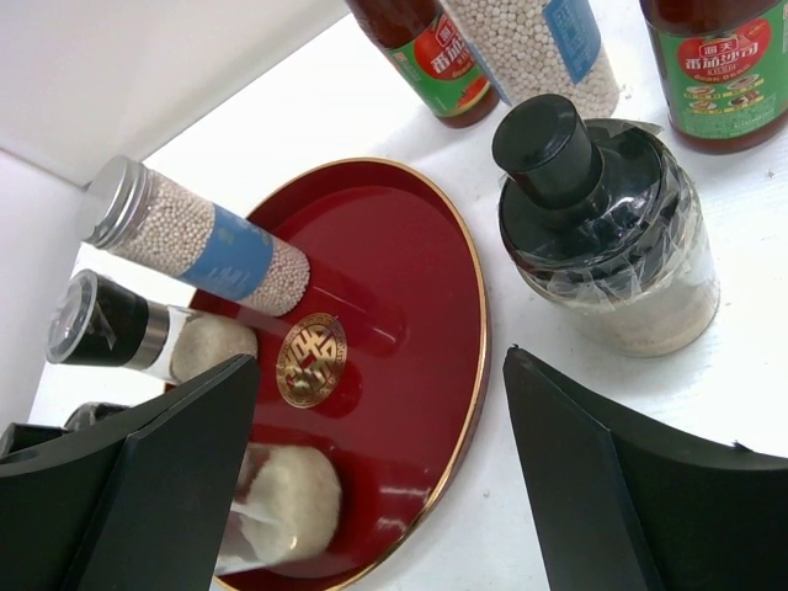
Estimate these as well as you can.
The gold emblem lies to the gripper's left.
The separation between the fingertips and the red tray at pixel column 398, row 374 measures 15 centimeters.
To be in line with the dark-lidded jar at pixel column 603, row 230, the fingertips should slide 7 centimeters to the right.
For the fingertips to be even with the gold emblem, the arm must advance 12 centimeters.
